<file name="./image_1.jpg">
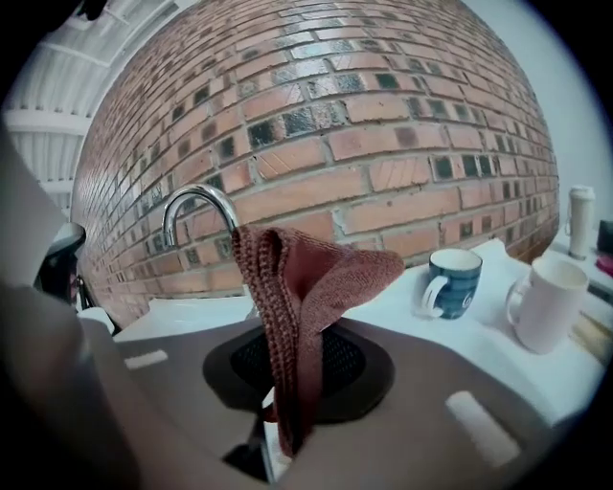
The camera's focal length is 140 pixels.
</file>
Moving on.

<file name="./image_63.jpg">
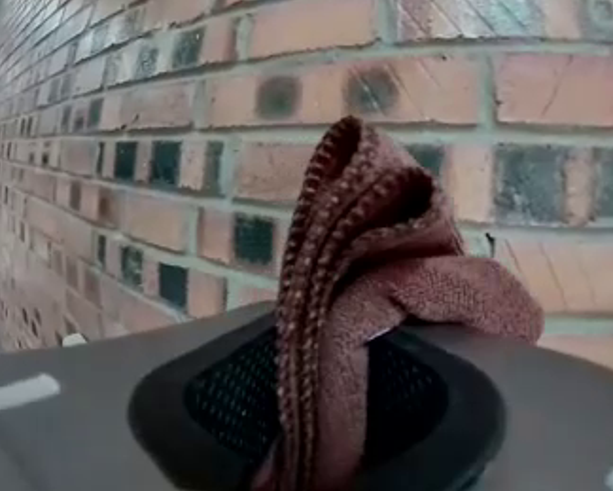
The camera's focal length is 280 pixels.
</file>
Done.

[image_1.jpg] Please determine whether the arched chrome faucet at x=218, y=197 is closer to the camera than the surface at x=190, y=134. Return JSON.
{"estimate": true}

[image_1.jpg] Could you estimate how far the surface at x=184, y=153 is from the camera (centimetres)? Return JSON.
{"estimate_cm": 23.0}

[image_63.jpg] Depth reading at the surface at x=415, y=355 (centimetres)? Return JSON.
{"estimate_cm": 7.9}

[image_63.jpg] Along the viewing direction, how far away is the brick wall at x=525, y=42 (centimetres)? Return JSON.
{"estimate_cm": 12.1}

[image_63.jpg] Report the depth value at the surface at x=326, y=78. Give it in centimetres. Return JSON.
{"estimate_cm": 18.4}

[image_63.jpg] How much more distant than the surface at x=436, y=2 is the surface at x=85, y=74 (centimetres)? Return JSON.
{"estimate_cm": 19.5}

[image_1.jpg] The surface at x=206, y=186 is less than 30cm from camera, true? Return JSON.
{"estimate": true}

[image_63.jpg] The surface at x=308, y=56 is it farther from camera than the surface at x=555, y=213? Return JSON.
{"estimate": true}

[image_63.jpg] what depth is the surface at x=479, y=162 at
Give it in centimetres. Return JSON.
{"estimate_cm": 15.5}

